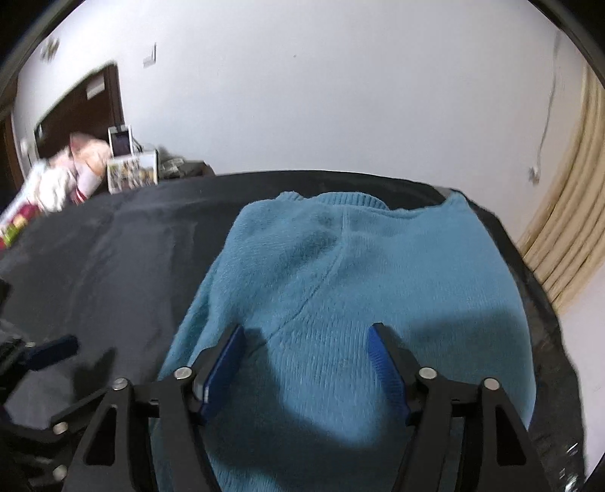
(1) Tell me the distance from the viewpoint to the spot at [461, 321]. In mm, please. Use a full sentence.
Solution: From the lens, the spot at [461, 321] is about 112 millimeters away.
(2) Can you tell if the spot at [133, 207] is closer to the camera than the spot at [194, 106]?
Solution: Yes.
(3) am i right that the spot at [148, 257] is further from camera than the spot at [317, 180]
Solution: No.
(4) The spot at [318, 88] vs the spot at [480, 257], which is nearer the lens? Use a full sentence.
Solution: The nearer to the camera, of the spot at [318, 88] and the spot at [480, 257], is the spot at [480, 257].
